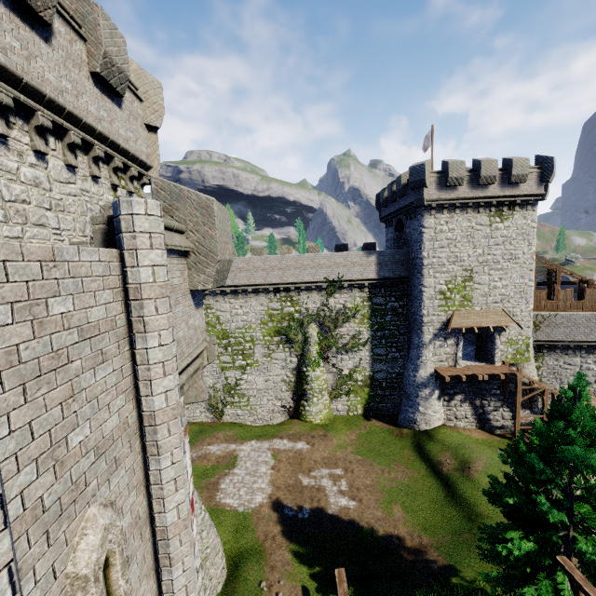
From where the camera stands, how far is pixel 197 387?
22.2 feet

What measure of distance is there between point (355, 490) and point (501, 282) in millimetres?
20498

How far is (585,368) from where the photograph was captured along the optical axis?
1097 inches

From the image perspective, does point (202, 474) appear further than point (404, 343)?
No

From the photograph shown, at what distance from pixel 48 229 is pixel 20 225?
0.78 m

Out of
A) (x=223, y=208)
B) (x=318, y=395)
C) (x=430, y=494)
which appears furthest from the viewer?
(x=318, y=395)

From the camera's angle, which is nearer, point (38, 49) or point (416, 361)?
point (38, 49)

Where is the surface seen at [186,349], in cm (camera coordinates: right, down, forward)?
(-213, 99, 571)

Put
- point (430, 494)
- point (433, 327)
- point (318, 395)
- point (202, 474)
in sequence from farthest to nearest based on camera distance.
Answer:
point (318, 395) > point (433, 327) > point (202, 474) > point (430, 494)

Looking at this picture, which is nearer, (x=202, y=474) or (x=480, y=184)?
(x=202, y=474)

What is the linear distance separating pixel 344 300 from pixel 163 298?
24848 mm

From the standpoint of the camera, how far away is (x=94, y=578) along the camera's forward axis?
11.0 ft

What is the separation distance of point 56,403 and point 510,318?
99.7 ft

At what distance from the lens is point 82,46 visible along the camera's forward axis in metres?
8.34

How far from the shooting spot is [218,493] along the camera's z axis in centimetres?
2009

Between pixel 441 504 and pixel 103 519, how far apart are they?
879 inches

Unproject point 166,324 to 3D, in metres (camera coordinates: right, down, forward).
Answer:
(-2.04, 0.41, 4.61)

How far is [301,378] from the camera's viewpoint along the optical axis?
28.9 metres

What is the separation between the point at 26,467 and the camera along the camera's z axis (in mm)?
2740

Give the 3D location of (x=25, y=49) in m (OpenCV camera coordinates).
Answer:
(-5.94, -5.41, 6.50)

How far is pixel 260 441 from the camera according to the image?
25672mm

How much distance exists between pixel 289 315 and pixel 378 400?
40.9 feet

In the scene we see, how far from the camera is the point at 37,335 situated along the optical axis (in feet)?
9.60
